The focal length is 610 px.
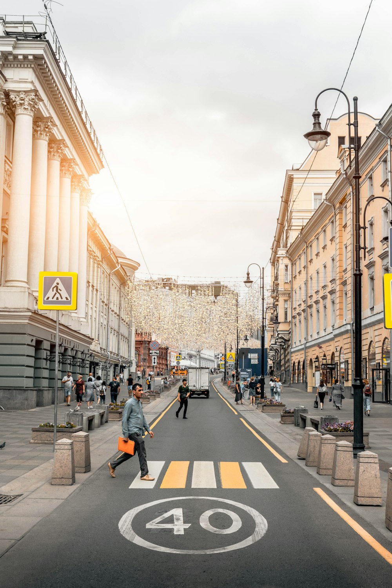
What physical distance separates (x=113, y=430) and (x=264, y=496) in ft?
36.4

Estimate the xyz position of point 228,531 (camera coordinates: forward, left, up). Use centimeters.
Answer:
(730, -39, -285)

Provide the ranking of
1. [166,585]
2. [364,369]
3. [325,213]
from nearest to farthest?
[166,585], [364,369], [325,213]

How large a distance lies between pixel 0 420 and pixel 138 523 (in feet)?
50.9

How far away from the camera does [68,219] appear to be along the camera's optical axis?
38.8m

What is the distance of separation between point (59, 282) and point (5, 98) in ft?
66.8

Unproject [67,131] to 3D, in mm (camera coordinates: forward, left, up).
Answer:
(38031, 8003, 10105)

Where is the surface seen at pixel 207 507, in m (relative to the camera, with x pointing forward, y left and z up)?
(8.62, -0.16, -3.02)

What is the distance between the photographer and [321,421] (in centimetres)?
1698

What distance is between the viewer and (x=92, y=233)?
180 ft

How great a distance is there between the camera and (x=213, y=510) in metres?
8.47

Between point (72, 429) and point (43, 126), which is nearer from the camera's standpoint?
point (72, 429)

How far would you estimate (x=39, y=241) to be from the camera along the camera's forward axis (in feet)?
103

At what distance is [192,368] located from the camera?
49.6 meters

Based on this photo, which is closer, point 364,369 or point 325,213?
point 364,369

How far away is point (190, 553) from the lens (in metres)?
6.40

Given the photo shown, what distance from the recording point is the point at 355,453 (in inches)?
529

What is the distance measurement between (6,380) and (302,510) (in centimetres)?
2085

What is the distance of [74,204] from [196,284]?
94.5ft

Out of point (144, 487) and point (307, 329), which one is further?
point (307, 329)

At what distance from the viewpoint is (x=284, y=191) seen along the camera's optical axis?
7538 centimetres

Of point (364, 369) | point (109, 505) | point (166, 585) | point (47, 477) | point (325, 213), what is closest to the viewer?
point (166, 585)

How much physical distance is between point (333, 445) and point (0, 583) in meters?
7.61
